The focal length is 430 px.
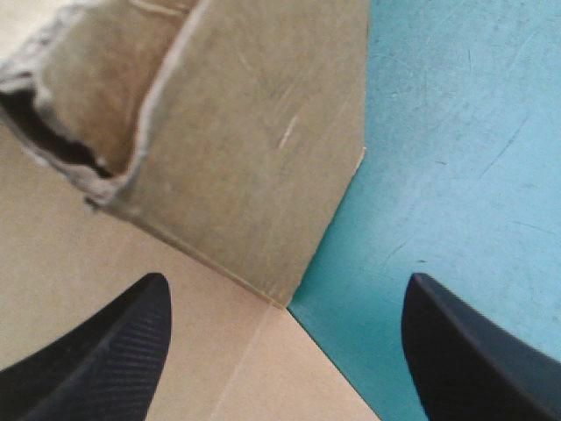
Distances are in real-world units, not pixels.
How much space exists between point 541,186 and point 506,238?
0.033 meters

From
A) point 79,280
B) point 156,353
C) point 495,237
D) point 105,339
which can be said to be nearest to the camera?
point 105,339

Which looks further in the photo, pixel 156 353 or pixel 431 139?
pixel 431 139

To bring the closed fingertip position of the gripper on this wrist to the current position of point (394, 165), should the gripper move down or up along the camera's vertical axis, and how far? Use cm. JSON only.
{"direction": "up", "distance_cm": 4.6}

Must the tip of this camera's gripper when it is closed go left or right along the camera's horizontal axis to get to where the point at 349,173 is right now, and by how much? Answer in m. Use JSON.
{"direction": "right", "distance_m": 0.036}

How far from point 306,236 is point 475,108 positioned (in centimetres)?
12.8

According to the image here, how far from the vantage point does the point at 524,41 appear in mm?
248

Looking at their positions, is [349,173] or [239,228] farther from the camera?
[349,173]

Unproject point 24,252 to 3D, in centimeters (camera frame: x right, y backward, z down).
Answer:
(-16.8, -28.9, 4.1)

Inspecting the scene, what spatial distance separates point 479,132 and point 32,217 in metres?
0.286

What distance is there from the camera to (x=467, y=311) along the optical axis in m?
0.097

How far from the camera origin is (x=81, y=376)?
0.072 metres

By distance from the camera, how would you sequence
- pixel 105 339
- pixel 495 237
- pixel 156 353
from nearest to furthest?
pixel 105 339 → pixel 156 353 → pixel 495 237

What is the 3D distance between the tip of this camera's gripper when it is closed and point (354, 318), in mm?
127

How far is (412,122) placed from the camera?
25.2cm

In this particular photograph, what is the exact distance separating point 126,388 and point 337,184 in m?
0.144

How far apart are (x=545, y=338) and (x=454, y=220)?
70mm

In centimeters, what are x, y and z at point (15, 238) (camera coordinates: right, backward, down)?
(-17.7, -29.3, 3.2)

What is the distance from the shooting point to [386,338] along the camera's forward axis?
0.231m

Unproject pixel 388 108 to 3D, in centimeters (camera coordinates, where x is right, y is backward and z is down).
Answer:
(6.5, -25.7, -4.8)

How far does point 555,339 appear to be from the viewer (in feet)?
0.702

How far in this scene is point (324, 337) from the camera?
0.780ft

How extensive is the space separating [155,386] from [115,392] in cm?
2.7

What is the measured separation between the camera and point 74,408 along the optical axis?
0.229 ft

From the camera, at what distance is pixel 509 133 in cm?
23.9

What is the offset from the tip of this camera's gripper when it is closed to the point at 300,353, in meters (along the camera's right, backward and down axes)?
(0.010, -0.116, 0.057)

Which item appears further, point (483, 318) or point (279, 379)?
point (279, 379)
